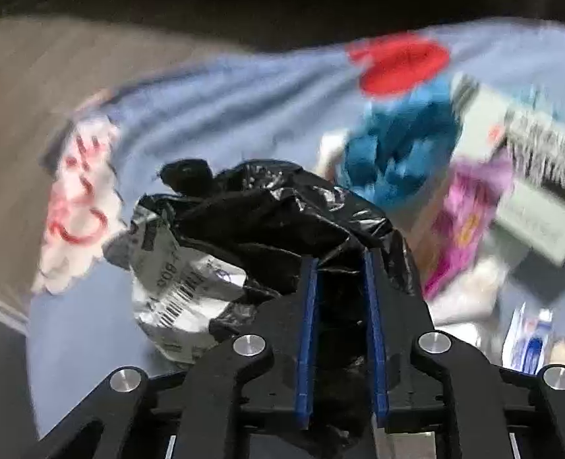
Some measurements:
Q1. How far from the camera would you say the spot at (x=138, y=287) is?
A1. I'd estimate 0.153 meters.

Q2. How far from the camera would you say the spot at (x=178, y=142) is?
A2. I'd estimate 0.294 meters.

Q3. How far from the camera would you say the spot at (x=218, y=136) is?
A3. I'd estimate 0.295 meters.

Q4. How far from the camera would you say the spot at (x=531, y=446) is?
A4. I'd estimate 0.060 meters.

